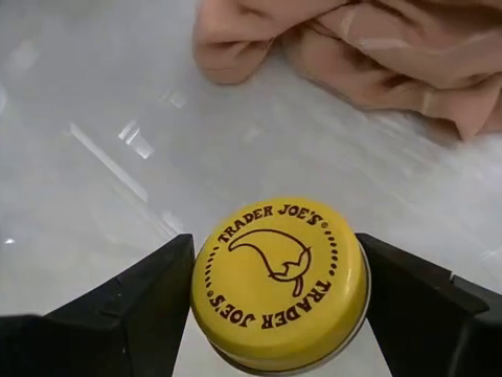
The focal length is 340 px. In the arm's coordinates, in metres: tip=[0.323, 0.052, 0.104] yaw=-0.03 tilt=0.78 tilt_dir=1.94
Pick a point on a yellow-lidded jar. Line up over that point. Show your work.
Yellow-lidded jar: at (281, 282)
Spot straight below the gripper: (278, 247)
Error right in the picture ~ 0.006 m
Error up in the picture ~ -0.013 m
Picture right, in the arm's axes = (cos(yaw), sin(yaw)) = (cos(-0.03), sin(-0.03)) = (1.000, -0.030)
Picture up, in the arm's axes = (-sin(yaw), cos(yaw)) = (0.030, 1.000)
Move = error right * picture right + error up * picture up = 0.006 * (1.000, -0.030) + (-0.013) * (0.030, 1.000) = (0.006, -0.013) m
New position = tip + move = (0.323, 0.052) + (0.006, -0.013) = (0.329, 0.039) m
Distance to move = sqrt(0.006**2 + (-0.013)**2) = 0.014 m
Lined up before the move (within 0.02 m)? 0.014 < 0.02, so yes
